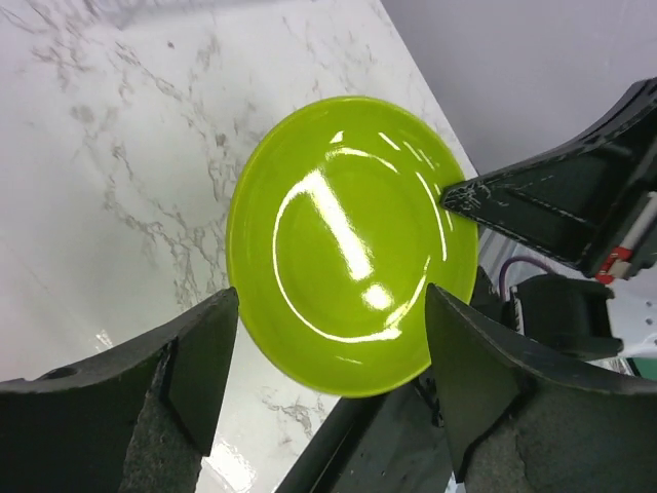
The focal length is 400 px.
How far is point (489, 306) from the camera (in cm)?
41.7
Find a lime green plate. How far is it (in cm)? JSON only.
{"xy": [341, 233], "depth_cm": 21.8}
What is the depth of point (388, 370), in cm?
21.3
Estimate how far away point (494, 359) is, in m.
0.084
